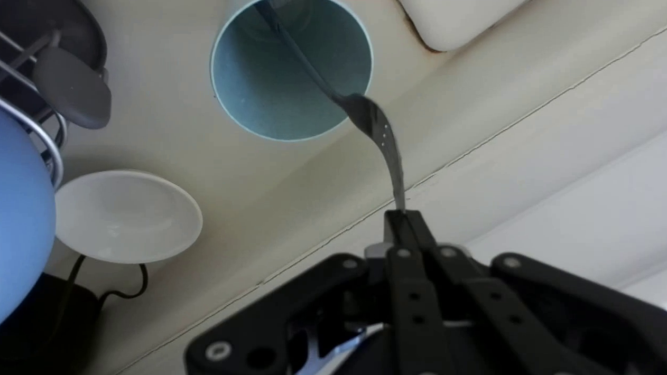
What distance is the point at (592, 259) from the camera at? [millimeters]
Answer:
243 mm
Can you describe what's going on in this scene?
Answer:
A black gripper is at the tip of a fork whose other end is inside a light blue cup. Around it on a pale surface are a white bowl, a rounded blue object at the left edge, and some metal wire with dark items. A white object is partly visible at the top.
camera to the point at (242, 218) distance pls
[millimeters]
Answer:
432 mm
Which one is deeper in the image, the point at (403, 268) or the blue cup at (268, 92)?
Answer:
the blue cup at (268, 92)
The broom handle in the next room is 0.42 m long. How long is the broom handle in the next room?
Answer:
The broom handle is 0.42 m long.
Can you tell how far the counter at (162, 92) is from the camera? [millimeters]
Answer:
330 mm
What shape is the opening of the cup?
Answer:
The cup's opening is round.
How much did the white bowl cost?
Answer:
I can't tell what the bowl cost from a photo.
